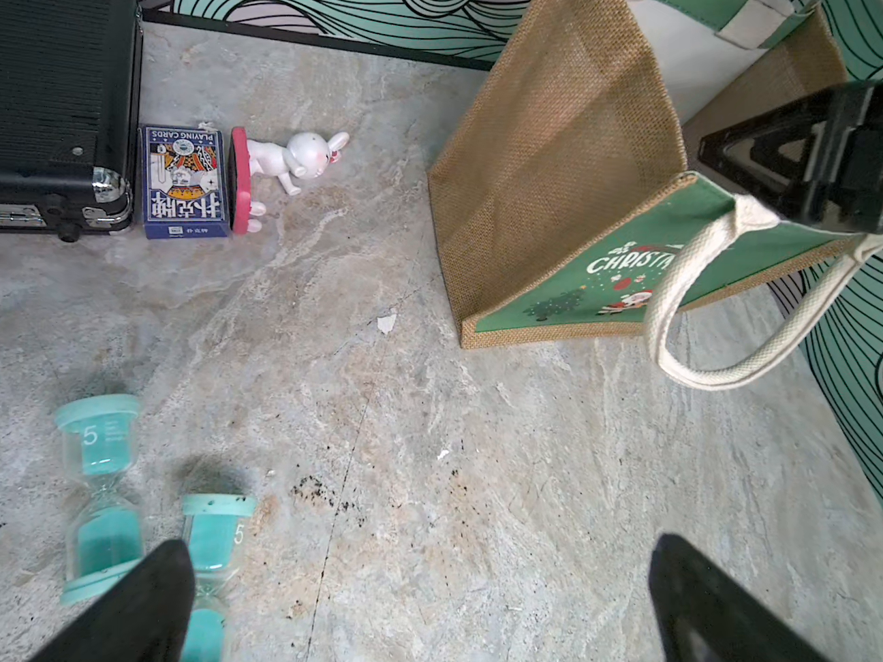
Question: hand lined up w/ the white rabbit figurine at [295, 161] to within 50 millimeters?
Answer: No.

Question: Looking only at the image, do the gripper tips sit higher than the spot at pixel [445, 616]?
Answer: Yes.

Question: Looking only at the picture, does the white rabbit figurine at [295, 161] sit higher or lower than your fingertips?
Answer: Higher.

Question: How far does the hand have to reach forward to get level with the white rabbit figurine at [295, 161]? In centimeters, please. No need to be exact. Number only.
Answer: 33

